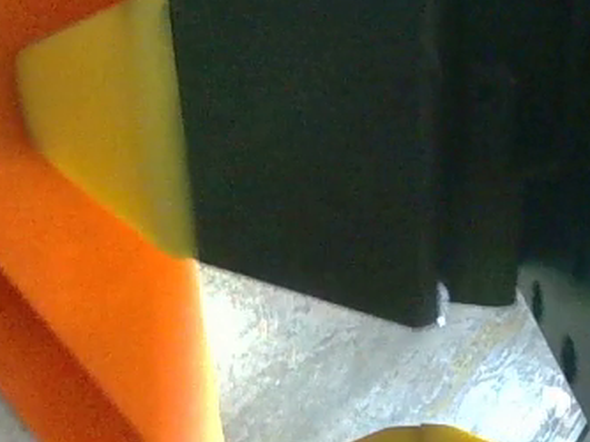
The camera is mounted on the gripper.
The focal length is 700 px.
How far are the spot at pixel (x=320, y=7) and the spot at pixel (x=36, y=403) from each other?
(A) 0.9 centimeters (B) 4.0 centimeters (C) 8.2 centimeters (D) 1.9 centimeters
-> C
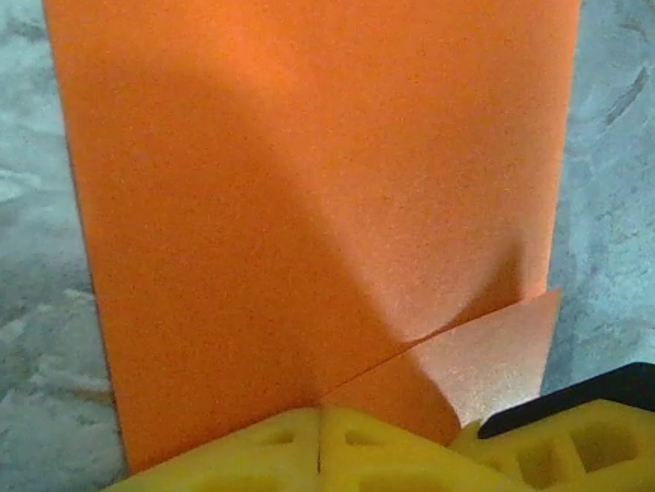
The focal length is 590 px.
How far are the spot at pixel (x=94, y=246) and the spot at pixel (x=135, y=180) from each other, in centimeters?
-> 0.8 centimeters
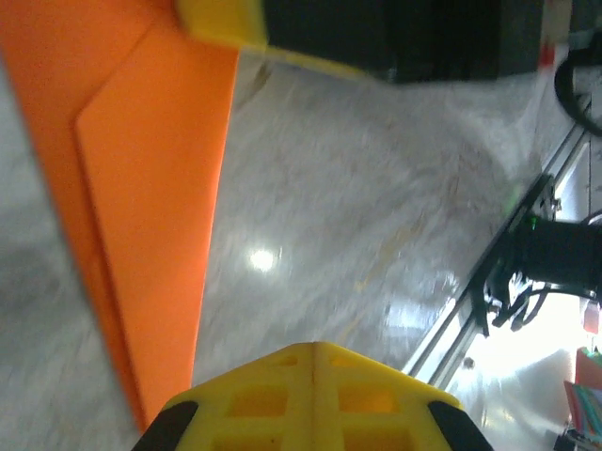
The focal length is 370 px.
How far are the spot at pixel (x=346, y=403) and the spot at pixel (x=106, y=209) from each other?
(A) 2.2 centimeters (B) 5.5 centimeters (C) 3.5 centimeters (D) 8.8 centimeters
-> D
